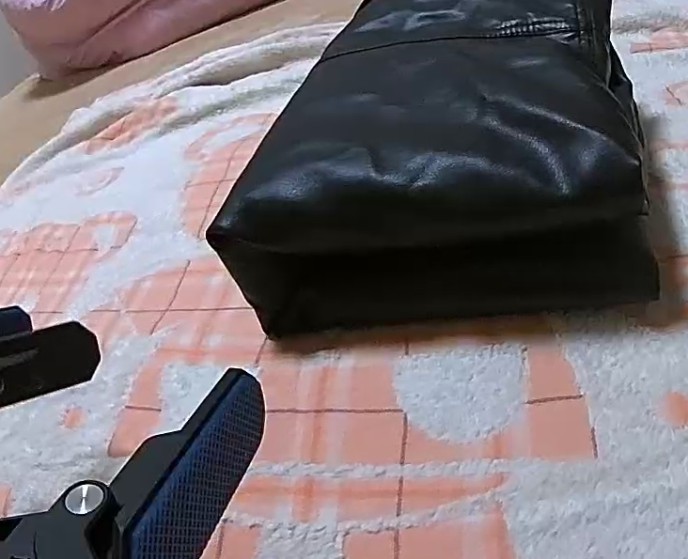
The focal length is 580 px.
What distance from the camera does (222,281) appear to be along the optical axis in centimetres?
36.4

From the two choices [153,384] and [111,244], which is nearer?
[153,384]

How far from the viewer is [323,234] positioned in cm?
25.6

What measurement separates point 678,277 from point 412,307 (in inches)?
5.06

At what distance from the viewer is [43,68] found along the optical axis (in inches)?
51.03

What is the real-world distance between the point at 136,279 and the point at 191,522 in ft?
1.09

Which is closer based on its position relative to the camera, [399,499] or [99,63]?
[399,499]

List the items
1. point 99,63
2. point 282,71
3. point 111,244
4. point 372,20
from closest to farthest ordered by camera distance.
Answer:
1. point 372,20
2. point 111,244
3. point 282,71
4. point 99,63

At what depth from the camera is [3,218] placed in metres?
0.59

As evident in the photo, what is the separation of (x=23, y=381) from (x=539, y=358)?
0.20m

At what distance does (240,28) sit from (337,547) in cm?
101.3

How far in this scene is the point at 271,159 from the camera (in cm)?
28.6

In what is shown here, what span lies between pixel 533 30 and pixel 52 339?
0.29 m

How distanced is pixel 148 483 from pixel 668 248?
260 mm

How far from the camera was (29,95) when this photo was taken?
127.7 cm

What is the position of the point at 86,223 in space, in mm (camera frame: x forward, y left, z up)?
(502, 244, 45)

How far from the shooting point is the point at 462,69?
27.8cm

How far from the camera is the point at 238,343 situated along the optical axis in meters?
0.31

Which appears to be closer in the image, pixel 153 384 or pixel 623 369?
pixel 623 369

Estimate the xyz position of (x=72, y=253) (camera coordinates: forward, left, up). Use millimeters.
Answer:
(463, 239, 16)

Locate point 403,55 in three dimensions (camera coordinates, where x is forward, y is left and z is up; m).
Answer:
(0.314, -0.031, 0.128)

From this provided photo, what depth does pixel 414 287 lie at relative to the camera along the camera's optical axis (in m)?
0.27

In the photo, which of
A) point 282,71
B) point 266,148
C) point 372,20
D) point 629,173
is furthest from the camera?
point 282,71
